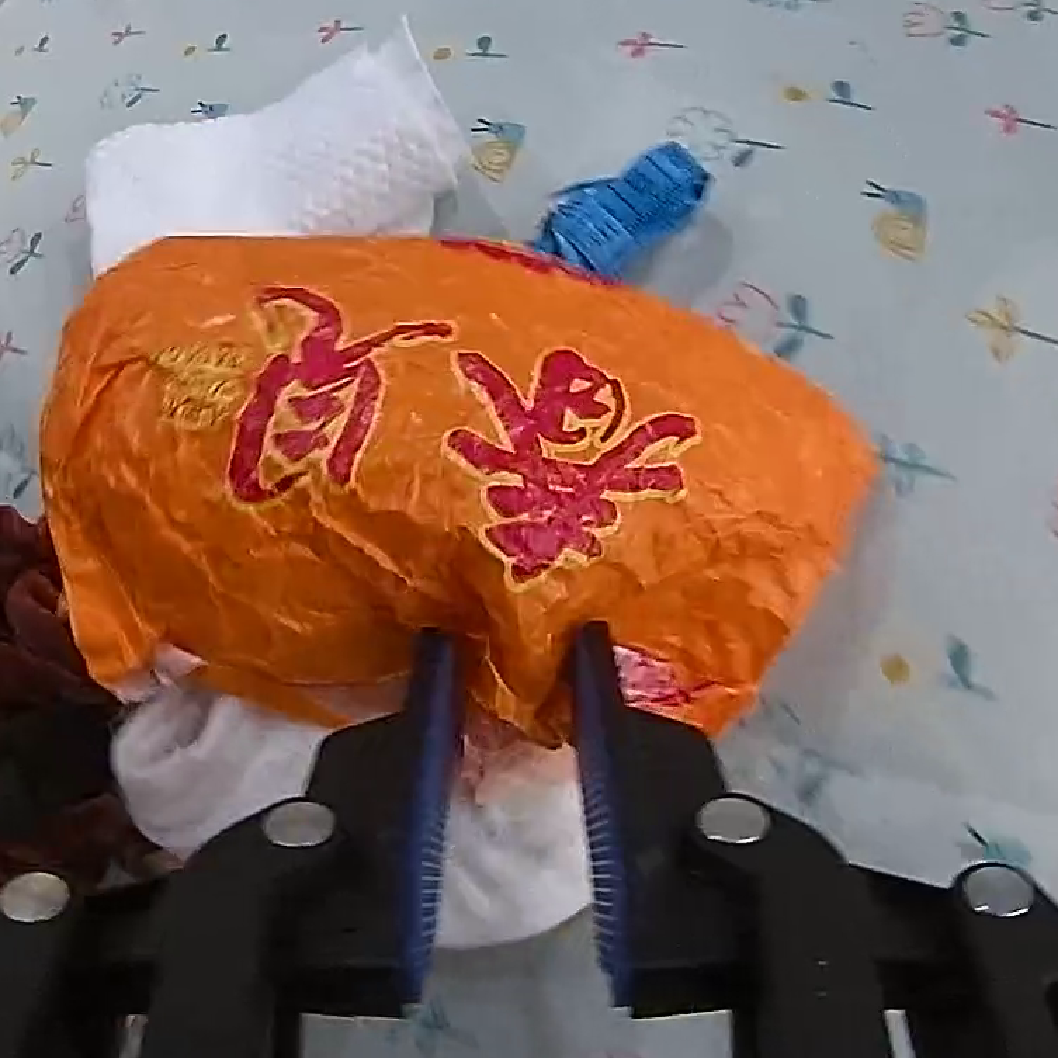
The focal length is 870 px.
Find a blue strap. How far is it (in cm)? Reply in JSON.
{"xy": [600, 224], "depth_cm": 17.1}
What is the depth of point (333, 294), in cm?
12.8
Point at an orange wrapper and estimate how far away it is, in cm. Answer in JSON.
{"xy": [304, 453], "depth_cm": 11.5}
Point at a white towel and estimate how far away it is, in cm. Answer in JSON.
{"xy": [358, 155], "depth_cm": 18.3}
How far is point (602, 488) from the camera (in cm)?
11.8
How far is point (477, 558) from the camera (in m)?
0.110
